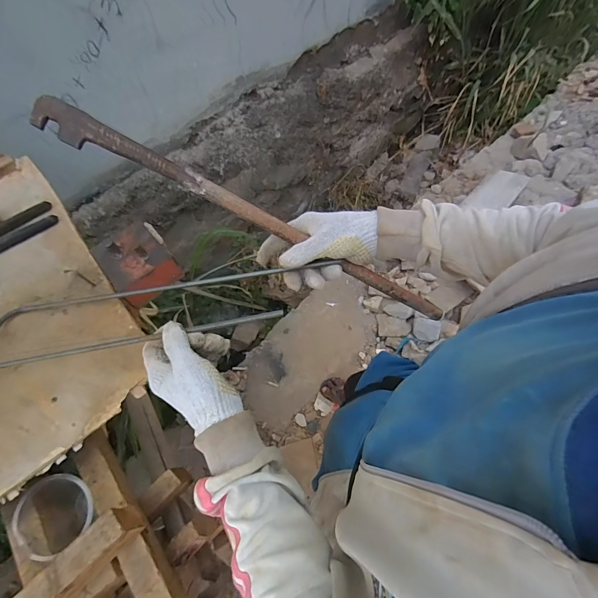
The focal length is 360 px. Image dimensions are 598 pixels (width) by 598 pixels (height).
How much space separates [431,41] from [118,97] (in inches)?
66.85

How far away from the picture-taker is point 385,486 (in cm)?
23.2

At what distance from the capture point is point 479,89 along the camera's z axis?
7.355ft

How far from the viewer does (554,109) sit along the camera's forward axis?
203.1cm

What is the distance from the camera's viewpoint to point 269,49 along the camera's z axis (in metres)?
1.488

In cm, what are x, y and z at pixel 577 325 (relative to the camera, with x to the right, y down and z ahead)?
(16.1, 1.5, 20.7)

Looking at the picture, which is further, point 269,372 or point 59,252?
point 269,372

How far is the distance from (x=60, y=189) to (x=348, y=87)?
4.704 feet

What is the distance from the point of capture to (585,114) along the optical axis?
1.950 m

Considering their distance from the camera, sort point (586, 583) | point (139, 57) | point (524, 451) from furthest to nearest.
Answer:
point (139, 57), point (524, 451), point (586, 583)

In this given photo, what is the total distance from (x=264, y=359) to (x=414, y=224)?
3.648 ft

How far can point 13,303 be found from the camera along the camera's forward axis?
0.524m

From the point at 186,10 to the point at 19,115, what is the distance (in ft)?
2.087

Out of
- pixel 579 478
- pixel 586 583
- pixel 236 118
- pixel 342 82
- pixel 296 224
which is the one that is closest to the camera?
pixel 586 583

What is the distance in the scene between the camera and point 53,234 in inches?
22.36

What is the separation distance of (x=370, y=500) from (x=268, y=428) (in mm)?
1179

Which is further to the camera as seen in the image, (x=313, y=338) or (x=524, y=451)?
(x=313, y=338)

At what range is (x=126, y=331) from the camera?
491 mm

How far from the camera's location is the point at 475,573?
0.147 m

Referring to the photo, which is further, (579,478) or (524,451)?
(524,451)

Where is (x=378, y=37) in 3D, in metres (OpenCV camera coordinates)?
(0.419, -1.381, 1.889)

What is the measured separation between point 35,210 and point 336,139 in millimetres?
1745

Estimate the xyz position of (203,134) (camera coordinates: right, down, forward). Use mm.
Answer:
(-412, -708, 1536)
